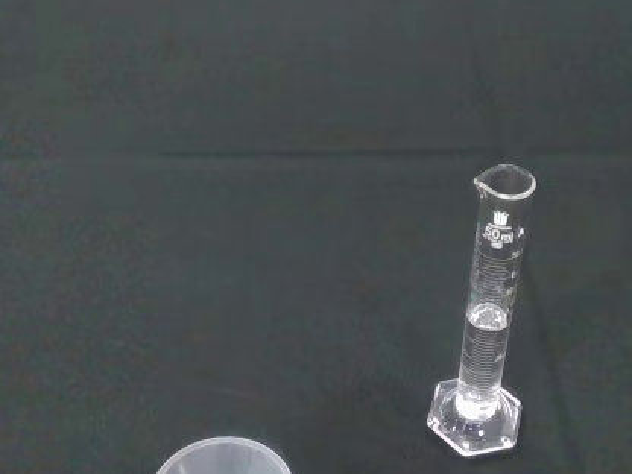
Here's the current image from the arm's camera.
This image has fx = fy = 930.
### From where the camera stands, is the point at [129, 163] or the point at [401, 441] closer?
the point at [401, 441]

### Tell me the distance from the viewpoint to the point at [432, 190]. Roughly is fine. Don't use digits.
seventy-six centimetres

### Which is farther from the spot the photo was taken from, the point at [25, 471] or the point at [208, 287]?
the point at [208, 287]

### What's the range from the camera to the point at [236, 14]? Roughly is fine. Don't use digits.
ninety-seven centimetres

